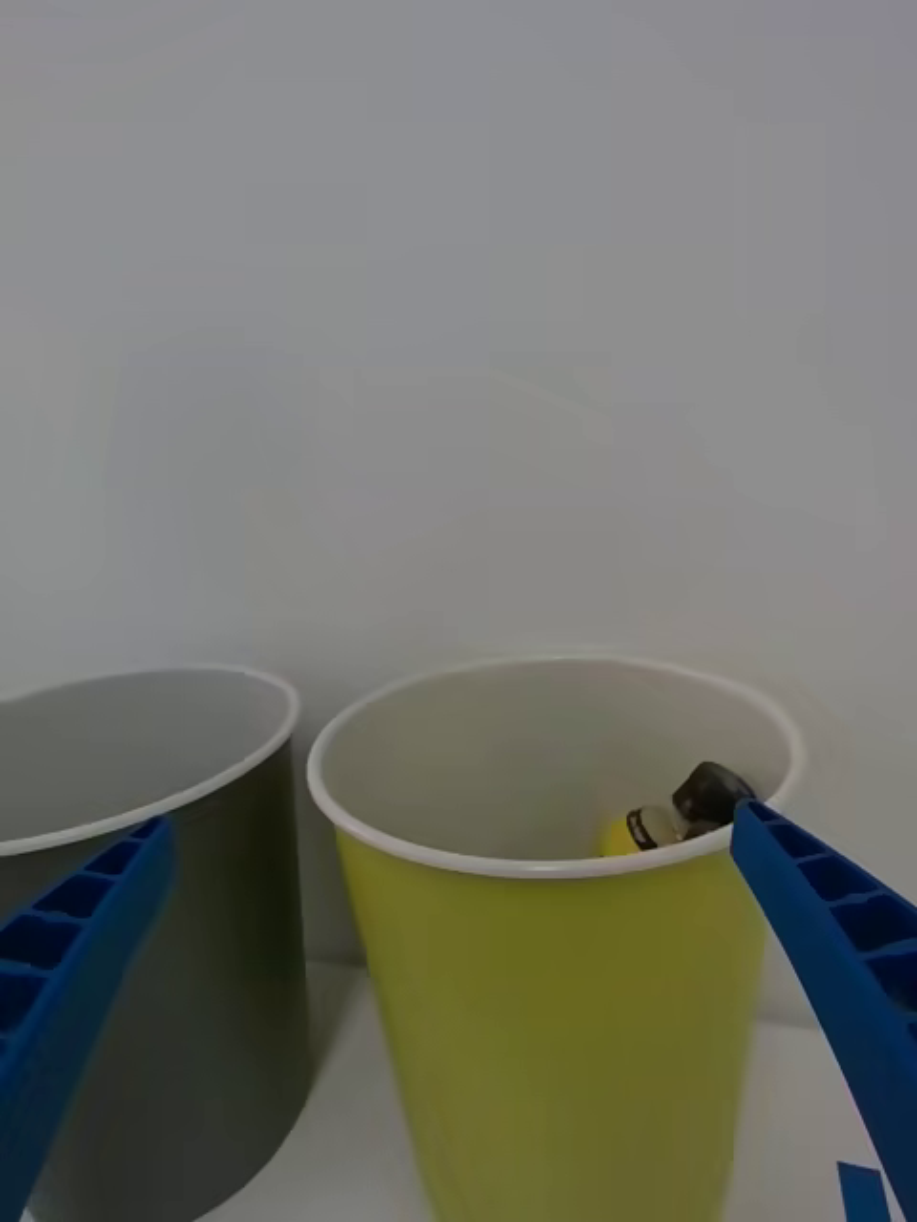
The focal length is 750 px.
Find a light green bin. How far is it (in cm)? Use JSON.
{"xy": [554, 993], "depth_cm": 25.7}
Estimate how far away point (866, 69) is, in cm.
32.3
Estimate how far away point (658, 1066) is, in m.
0.273
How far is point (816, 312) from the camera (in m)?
0.350
